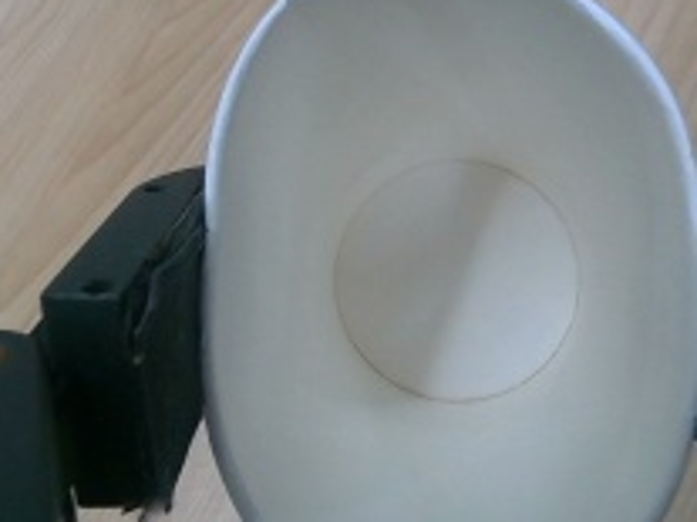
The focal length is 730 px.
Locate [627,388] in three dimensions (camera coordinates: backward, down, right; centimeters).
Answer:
(-9.7, 1.7, 3.8)

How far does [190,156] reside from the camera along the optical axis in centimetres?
22.7

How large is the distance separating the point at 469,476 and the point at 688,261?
0.138 ft

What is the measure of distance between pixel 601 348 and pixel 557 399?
0.010 metres

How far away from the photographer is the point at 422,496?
0.330ft

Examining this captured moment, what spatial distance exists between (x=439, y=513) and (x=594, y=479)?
0.021 metres

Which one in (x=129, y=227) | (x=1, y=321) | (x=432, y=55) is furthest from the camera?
(x=1, y=321)

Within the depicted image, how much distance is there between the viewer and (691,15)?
0.663 ft

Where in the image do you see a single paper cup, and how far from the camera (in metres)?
[459, 281], 0.126 metres

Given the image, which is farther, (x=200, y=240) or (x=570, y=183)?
(x=570, y=183)

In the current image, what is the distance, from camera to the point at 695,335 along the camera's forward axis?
0.087 metres

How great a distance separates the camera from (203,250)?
92 millimetres

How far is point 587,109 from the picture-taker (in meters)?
0.103

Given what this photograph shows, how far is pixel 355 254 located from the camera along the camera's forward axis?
0.424 feet

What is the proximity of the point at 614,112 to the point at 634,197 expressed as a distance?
0.012 m

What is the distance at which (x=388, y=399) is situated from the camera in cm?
11.9

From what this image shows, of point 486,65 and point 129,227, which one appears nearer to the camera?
point 129,227

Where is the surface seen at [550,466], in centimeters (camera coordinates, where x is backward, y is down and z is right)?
(-10.0, 2.8, 2.8)
